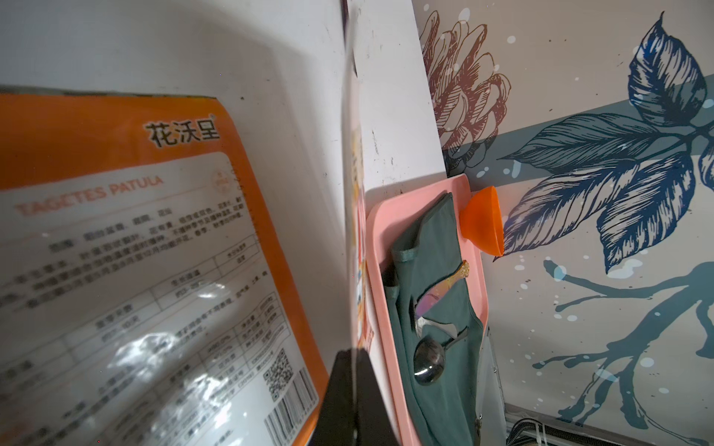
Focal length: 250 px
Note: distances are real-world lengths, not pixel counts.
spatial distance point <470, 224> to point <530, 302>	0.23 metres
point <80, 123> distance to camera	0.08 metres
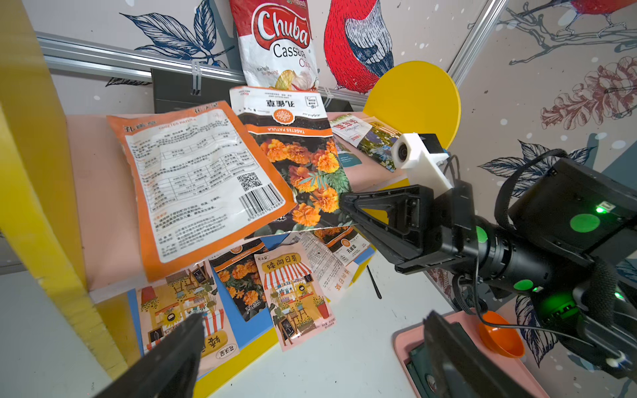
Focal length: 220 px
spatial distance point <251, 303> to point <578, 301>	0.40 metres
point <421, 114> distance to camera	0.43 metres
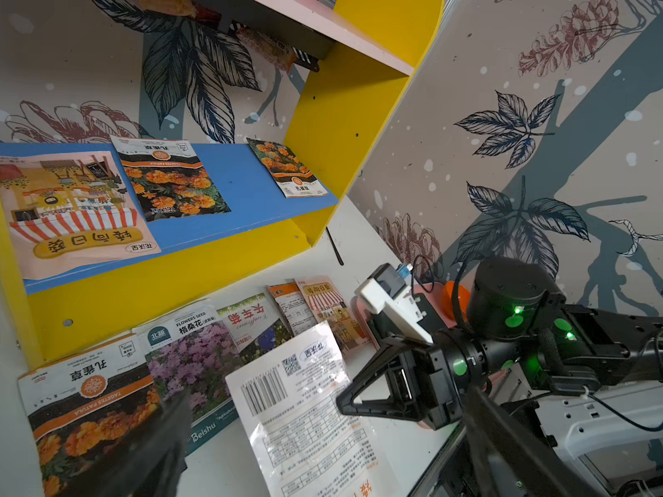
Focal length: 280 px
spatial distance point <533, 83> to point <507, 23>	0.15 metres
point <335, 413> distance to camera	0.29 metres
